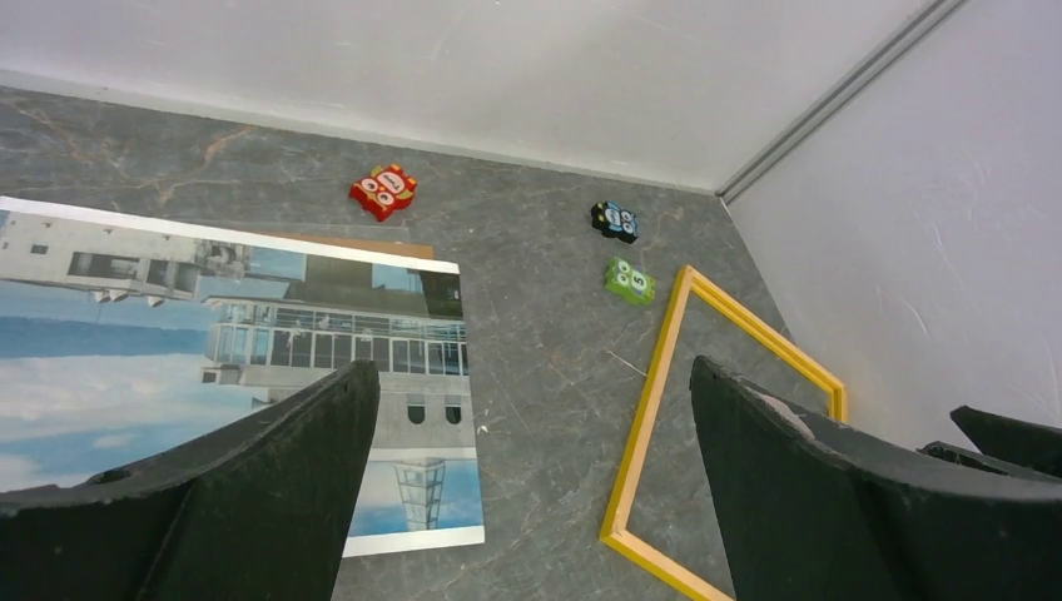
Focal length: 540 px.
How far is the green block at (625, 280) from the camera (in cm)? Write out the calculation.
Real span ≈ 7.6 cm
Opposite edges: (606, 269), (654, 297)
Span in the image = √((654 - 606)² + (297 - 269)²) = 56 px
Depth = focal length · real span / span in the image = 540 · 7.6 / 56 = 73.3 cm
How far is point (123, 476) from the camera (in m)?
0.076
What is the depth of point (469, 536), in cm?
47.5
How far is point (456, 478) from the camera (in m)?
0.496
